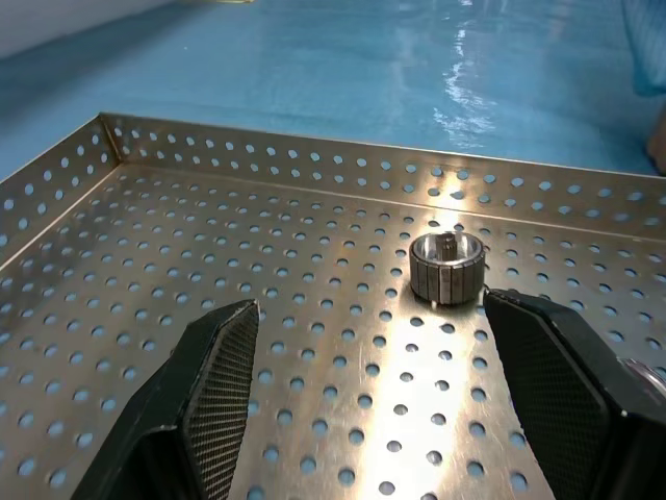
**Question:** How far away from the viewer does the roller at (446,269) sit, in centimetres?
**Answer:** 20.0 cm

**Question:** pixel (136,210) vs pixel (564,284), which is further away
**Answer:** pixel (136,210)

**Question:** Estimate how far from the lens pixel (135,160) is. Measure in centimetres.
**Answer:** 31.5 cm

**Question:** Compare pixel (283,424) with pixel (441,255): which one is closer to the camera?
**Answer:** pixel (283,424)

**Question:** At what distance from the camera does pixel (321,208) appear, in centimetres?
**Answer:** 27.2 cm

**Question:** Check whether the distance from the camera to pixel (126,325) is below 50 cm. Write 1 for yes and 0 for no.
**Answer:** 1

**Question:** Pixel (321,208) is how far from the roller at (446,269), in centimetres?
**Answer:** 10.2 cm

